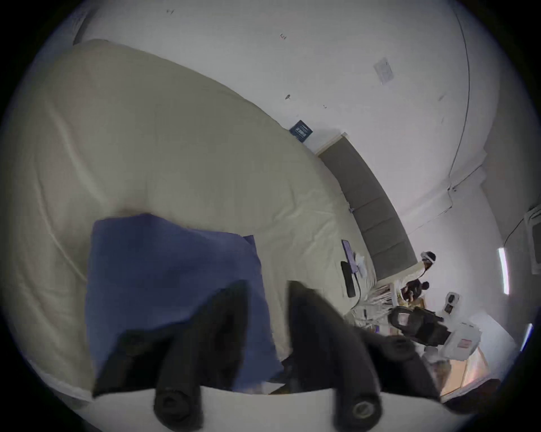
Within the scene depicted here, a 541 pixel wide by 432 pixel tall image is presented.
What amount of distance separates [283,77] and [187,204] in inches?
40.48

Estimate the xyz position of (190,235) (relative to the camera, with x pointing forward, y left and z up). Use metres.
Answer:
(0.202, 0.112, -0.026)

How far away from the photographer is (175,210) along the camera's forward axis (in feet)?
0.693

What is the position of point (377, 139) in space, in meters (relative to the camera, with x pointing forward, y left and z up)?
(1.313, -1.125, 0.812)

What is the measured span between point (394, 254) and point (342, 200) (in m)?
0.475

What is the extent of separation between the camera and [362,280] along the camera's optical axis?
0.663 m

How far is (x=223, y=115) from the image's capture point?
457mm

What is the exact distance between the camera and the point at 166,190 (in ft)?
0.693

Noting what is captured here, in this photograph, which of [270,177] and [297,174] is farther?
[297,174]

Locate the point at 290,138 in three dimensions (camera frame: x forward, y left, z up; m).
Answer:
(0.932, -0.125, 0.500)

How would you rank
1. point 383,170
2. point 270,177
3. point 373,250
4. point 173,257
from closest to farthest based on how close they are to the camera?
point 173,257 → point 270,177 → point 373,250 → point 383,170

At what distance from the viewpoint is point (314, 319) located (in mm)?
64

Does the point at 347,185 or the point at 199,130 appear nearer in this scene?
the point at 199,130

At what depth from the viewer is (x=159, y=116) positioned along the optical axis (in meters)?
0.254

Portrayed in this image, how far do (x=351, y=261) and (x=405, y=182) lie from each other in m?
2.164

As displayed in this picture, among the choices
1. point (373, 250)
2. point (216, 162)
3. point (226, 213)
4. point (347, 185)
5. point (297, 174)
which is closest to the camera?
point (226, 213)

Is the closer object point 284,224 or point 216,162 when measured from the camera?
point 216,162

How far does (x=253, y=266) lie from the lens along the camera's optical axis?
0.255m

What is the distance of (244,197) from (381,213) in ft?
2.988

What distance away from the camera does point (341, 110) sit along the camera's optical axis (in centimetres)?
101.9

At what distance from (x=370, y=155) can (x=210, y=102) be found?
5.755 ft

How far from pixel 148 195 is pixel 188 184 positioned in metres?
0.075

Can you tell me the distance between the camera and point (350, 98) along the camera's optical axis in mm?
923
